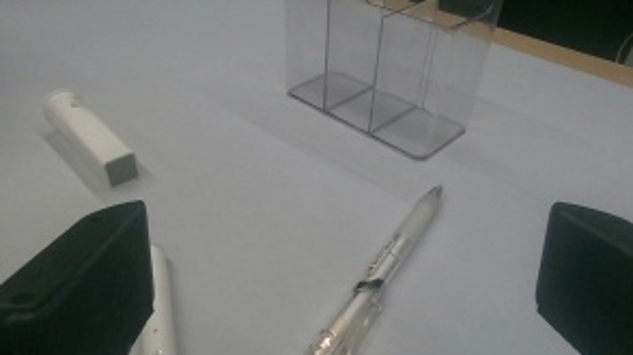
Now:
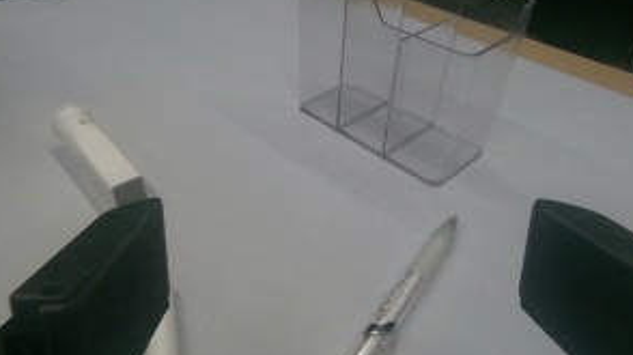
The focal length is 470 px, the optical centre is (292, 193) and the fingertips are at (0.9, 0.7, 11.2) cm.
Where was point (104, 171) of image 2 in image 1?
[96, 149]
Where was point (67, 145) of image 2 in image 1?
[59, 128]
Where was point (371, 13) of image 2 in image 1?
out of view
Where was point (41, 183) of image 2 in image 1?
[34, 166]
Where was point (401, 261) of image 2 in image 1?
[388, 226]
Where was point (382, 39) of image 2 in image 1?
[365, 19]
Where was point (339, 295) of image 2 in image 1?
[328, 258]
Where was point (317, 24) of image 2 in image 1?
[302, 10]
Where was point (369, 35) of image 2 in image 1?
[352, 15]
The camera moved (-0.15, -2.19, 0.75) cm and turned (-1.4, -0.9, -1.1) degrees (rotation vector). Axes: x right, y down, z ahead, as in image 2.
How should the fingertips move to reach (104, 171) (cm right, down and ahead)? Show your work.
In image 1: (96, 149)
Lens distortion: small
Without the rotation = (96, 149) rotated by (1.4, 0.9, 1.1) degrees = (105, 134)
Shift in y = 134 - 171 = -37 px
Pixels from centre = 134 - 193 = -59 px
Depth = (focal length · move down - pixels from centre · move ahead) / shift = (470 · (-2.19) - (-59) · 0.75) / (-37) = (-1029.3 - (-44.25)) / (-37) = -985.05 / (-37) = 26.6 cm
Right of the camera = (x - centre x) · depth / focal length = (104 - 292) · 26.6 / 470 = -10.6 cm
Down from the camera = (y - centre y) · depth / focal length = (171 - 193) · 26.6 / 470 = -1.2 cm
From the fingertips = (right, down, depth) - fingertips = (-10.6, -1.2, 26.6) - (0.9, 0.7, 11.2) = (-11.5, -1.9, 15.4) cm
Between the fingers? no
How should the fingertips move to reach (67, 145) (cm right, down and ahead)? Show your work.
In image 1: (59, 128)
Lens distortion: small
Without the rotation = (59, 128) rotated by (1.4, 0.9, 1.1) degrees = (69, 112)
Shift in y = 112 - 145 = -33 px
Pixels from centre = 112 - 193 = -81 px
Depth = (focal length · move down - pixels from centre · move ahead) / shift = (470 · (-2.19) - (-81) · 0.75) / (-33) = (-1029.3 - (-60.75)) / (-33) = -968.55 / (-33) = 29.3 cm
Right of the camera = (x - centre x) · depth / focal length = (67 - 292) · 29.3 / 470 = -14.0 cm
Down from the camera = (y - centre y) · depth / focal length = (145 - 193) · 29.3 / 470 = -3.0 cm
From the fingertips = (right, down, depth) - fingertips = (-14.0, -3.0, 29.3) - (0.9, 0.7, 11.2) = (-14.9, -3.7, 18.1) cm
Between the fingers? no
